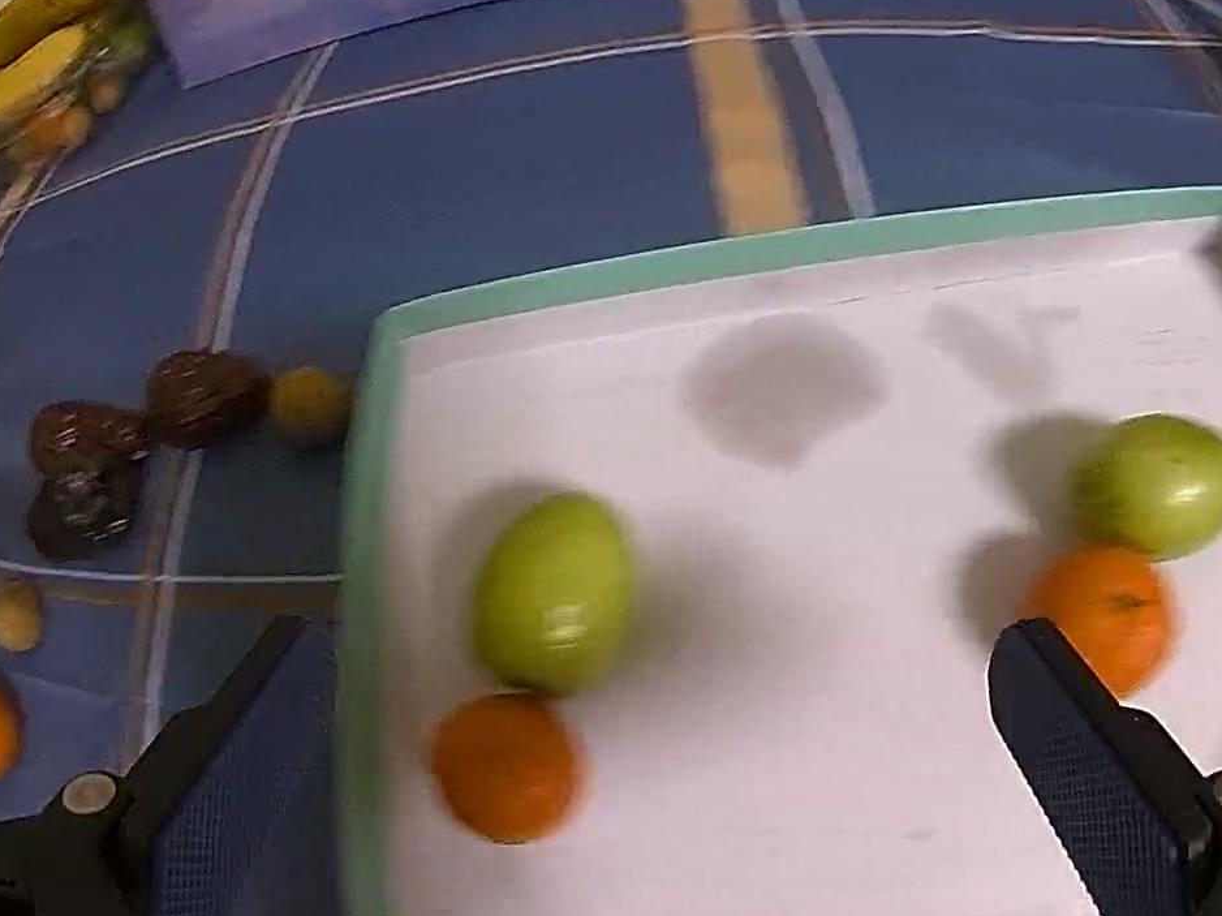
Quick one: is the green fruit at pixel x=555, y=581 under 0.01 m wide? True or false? false
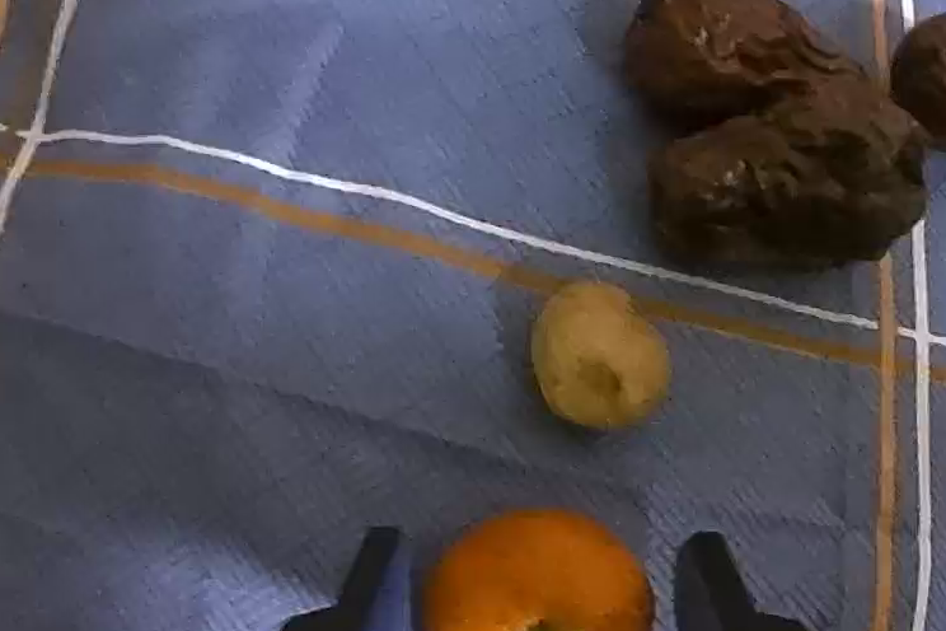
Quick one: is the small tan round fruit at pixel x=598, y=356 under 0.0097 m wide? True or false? false
